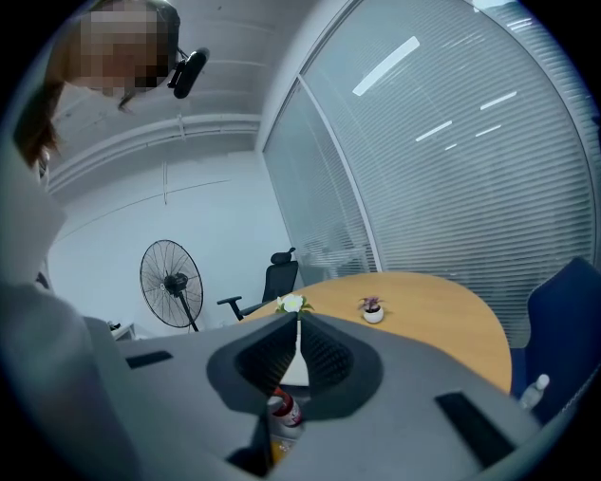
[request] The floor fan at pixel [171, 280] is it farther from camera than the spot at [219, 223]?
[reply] nope
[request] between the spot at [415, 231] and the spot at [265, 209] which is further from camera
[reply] Between the spot at [415, 231] and the spot at [265, 209], the greater distance from the camera belongs to the spot at [265, 209].
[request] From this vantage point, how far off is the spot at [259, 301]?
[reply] The z-distance from the camera to the spot at [259, 301] is 1614 mm.
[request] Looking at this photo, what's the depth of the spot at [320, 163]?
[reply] From the viewpoint of this photo, the spot at [320, 163] is 973 mm away.
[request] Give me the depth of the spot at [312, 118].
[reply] The camera sees the spot at [312, 118] at a depth of 883 mm.
